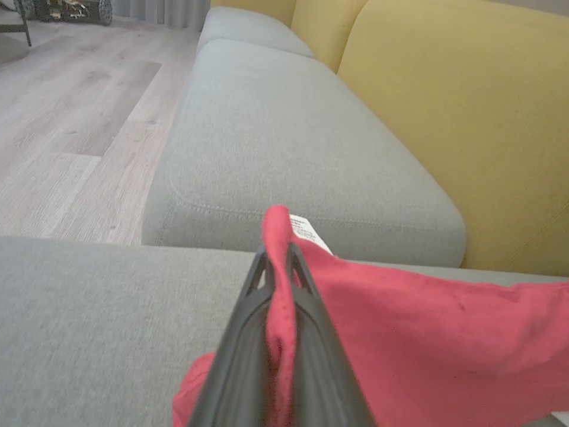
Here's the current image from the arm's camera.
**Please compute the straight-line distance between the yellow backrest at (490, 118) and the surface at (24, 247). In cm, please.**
about 73.6 cm

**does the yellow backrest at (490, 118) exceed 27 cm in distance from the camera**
yes

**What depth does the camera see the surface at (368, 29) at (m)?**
about 1.076 m

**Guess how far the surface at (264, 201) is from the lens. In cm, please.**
about 42.0 cm

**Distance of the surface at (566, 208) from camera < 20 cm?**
no

